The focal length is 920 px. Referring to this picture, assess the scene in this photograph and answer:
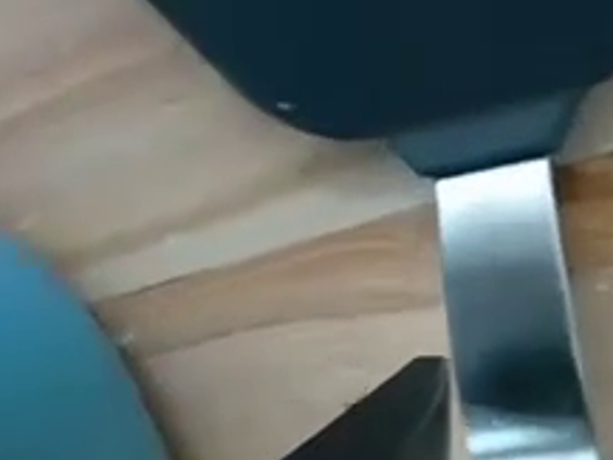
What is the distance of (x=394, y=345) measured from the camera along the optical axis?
0.469 feet

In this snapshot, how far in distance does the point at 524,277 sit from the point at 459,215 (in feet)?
0.039

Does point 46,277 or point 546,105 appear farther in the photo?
point 46,277

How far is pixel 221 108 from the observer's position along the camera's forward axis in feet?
0.467

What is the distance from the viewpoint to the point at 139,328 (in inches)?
6.67

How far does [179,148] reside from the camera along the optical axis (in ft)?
0.491

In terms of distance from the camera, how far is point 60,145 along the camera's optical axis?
162 mm

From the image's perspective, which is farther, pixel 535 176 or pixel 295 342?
pixel 295 342

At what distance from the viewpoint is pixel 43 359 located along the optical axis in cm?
15.5

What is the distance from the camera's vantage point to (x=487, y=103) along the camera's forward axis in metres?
0.110

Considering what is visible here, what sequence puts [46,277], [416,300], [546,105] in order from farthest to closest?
[46,277] > [416,300] > [546,105]

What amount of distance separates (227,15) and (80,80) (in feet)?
0.153

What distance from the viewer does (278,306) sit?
151 millimetres

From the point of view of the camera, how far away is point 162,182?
15.4 centimetres

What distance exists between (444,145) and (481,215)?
0.010 m

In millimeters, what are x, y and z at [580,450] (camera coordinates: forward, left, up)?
(112, -35, -28)

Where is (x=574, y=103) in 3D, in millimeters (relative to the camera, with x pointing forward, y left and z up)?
(106, -32, 15)

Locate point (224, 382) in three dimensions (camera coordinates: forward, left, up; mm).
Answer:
(164, 13, -26)

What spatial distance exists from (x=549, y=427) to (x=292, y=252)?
2.00 inches

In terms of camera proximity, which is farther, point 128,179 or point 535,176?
point 128,179

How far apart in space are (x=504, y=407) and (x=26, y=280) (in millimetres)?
86

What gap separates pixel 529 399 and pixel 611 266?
0.021 metres

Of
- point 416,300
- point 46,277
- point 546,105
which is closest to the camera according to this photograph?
point 546,105
